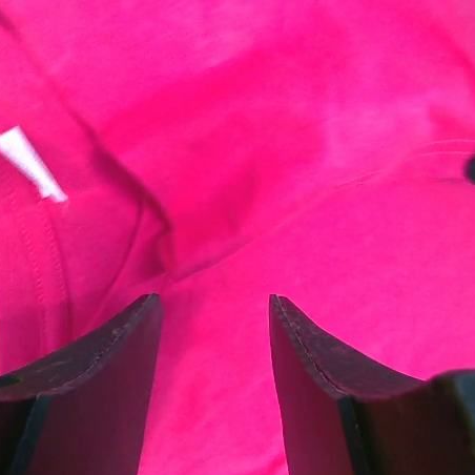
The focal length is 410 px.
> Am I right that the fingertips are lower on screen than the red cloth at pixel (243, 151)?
Yes.
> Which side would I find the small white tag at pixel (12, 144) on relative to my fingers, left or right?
Left, no doubt.
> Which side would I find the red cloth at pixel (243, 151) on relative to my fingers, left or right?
Right, no doubt.
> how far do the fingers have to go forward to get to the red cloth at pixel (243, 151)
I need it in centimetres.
Close to 6 centimetres.
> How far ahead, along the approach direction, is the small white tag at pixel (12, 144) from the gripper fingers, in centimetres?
Roughly 4 centimetres ahead of the tips.
